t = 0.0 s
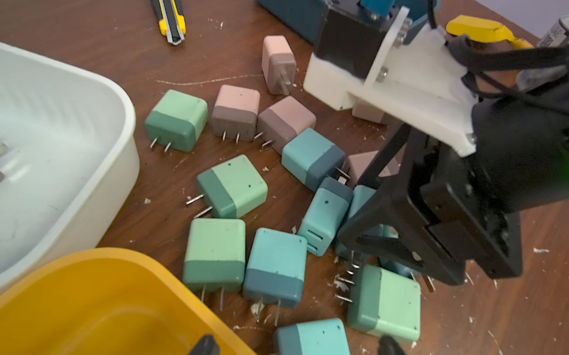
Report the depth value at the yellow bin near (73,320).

The distance from the camera to the yellow bin near (73,320) is 18.8 cm.

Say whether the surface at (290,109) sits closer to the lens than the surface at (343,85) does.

No.

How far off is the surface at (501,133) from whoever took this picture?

By my estimate, the surface at (501,133) is 13.2 cm from the camera.

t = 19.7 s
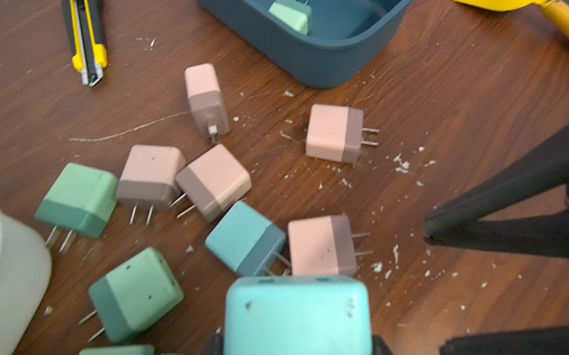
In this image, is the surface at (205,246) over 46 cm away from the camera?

No.

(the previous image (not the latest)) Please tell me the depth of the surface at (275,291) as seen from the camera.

The estimated depth of the surface at (275,291) from the camera is 20.5 cm.

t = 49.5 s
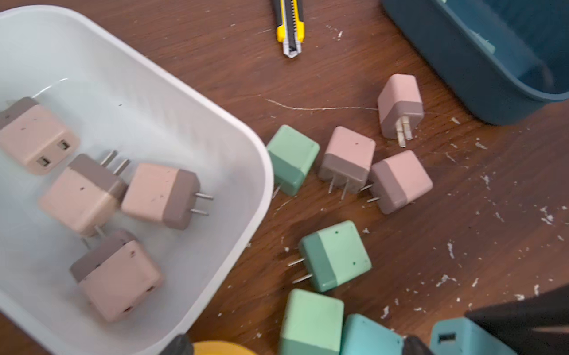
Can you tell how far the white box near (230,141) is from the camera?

From where the picture was taken, the white box near (230,141) is about 23.3 cm away.

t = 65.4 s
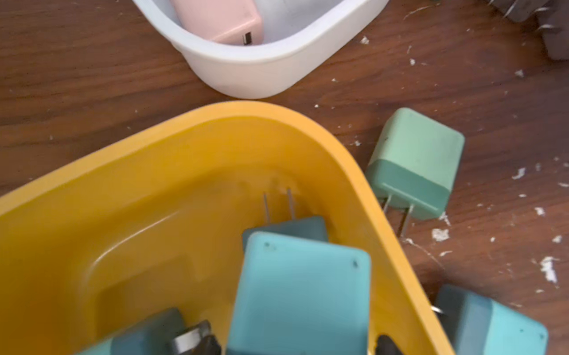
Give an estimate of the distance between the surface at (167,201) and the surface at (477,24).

The surface at (167,201) and the surface at (477,24) sit about 22.4 cm from each other.

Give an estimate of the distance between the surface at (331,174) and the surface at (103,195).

Going straight from the surface at (331,174) to the surface at (103,195) covers 9.1 cm.

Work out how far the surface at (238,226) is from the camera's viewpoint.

The surface at (238,226) is at a depth of 16.5 cm.

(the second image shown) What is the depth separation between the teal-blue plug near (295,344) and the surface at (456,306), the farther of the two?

The difference in camera distance, the surface at (456,306) minus the teal-blue plug near (295,344), is 14.8 cm.

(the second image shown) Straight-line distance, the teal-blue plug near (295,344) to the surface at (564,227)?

Going straight from the teal-blue plug near (295,344) to the surface at (564,227) covers 13.9 cm.

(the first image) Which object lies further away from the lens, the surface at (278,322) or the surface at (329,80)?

Of the surface at (278,322) and the surface at (329,80), the camera is farther from the surface at (278,322).

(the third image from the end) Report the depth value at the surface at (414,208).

The distance from the camera to the surface at (414,208) comes out to 25.0 cm.

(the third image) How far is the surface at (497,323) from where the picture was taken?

Seen from the camera, the surface at (497,323) lies at a depth of 14.9 cm.

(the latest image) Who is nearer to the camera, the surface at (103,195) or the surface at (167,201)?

Of the surface at (167,201) and the surface at (103,195), the one nearer the lens is the surface at (103,195).

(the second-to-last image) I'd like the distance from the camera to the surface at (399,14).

The surface at (399,14) has a depth from the camera of 34.3 cm.

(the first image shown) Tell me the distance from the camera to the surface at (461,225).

The surface at (461,225) lies at roughly 13.3 cm from the camera.

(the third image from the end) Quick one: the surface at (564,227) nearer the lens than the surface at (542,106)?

Yes.

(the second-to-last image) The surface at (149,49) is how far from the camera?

The depth at the surface at (149,49) is 31.1 cm.

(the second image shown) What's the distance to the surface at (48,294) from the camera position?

In camera coordinates, the surface at (48,294) has a depth of 22.7 cm.

